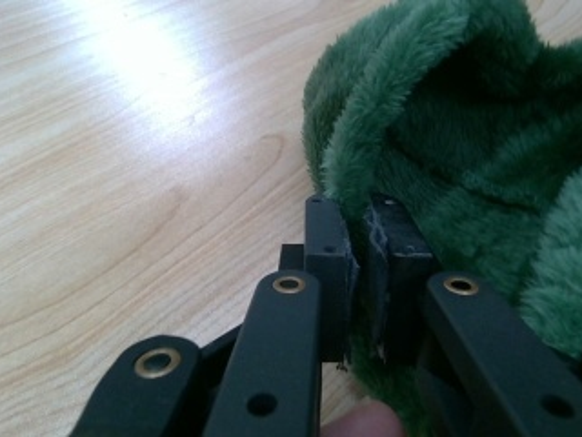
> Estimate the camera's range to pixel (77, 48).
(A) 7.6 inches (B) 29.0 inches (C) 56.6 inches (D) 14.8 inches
(A) 7.6 inches
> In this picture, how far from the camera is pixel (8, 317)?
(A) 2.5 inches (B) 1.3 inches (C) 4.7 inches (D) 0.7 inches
(C) 4.7 inches
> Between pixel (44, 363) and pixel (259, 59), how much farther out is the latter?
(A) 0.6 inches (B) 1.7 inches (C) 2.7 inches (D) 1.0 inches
(C) 2.7 inches
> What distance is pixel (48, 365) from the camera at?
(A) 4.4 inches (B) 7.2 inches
(A) 4.4 inches
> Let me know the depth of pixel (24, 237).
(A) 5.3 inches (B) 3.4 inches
(A) 5.3 inches
